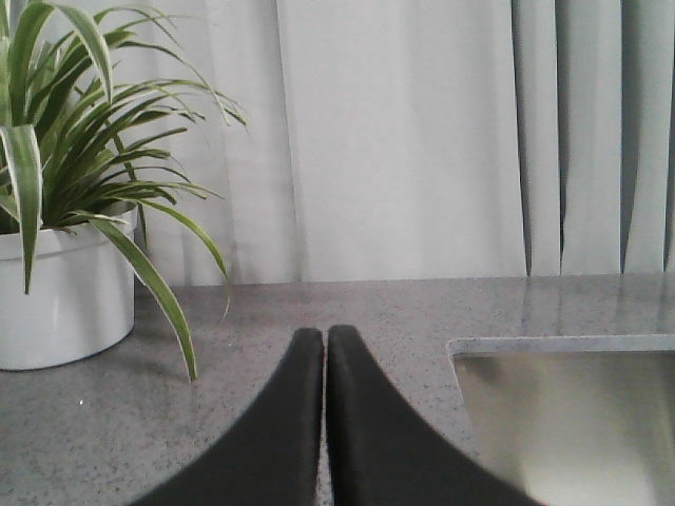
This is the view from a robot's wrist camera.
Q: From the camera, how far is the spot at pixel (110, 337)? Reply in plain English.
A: Measured from the camera, the spot at pixel (110, 337) is 0.521 m away.
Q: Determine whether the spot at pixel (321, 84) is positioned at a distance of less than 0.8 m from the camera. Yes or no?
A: yes
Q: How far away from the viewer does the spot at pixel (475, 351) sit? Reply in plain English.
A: From the lens, the spot at pixel (475, 351) is about 0.495 m away.
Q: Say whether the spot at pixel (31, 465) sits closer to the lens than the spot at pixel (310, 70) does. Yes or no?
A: yes
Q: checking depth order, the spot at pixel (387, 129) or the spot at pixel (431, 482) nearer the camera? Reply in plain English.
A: In this photo, of the spot at pixel (387, 129) and the spot at pixel (431, 482), the one closer to the camera is the spot at pixel (431, 482).
